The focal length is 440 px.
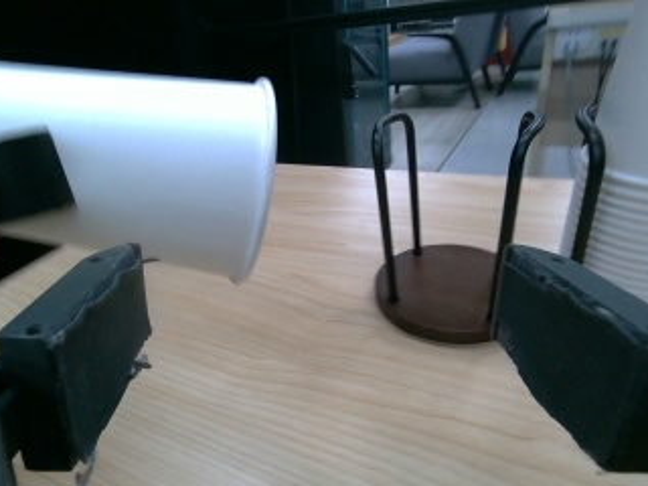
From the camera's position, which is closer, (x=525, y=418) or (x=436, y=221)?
(x=525, y=418)

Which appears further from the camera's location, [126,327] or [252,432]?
[252,432]

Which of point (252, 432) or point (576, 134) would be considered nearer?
point (252, 432)

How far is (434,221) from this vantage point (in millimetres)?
435

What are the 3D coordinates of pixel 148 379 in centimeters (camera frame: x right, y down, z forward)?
(-11.6, 9.1, 28.2)

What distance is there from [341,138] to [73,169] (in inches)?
57.13

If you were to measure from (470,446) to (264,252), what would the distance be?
248 mm

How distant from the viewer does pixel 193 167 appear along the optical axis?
133 millimetres

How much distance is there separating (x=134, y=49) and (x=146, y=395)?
4.219ft

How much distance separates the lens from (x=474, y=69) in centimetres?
318.1

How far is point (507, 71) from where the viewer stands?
11.353 feet

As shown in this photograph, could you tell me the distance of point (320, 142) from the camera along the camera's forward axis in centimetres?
153.0

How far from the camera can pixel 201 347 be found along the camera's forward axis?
30.6 cm

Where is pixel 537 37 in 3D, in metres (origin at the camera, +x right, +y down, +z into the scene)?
(1.415, -1.371, 3.053)

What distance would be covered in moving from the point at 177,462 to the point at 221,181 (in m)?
0.172

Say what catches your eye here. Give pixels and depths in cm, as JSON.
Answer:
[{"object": "cup", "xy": [130, 160], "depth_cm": 13.2}]

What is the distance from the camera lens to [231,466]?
0.224 m

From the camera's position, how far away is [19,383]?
0.057 metres
